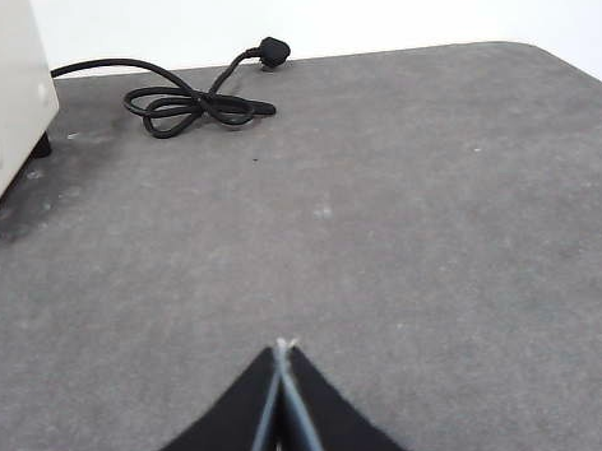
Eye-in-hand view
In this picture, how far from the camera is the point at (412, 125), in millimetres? 544 millimetres from the camera.
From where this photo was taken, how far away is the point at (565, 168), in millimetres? About 456 millimetres.
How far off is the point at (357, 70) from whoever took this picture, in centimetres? 69.1 centimetres or so.
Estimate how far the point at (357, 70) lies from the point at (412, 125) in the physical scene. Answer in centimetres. Approximately 17.6 centimetres.
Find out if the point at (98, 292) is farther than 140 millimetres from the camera yes
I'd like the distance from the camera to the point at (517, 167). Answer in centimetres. It's roughly 46.1 centimetres from the lens.
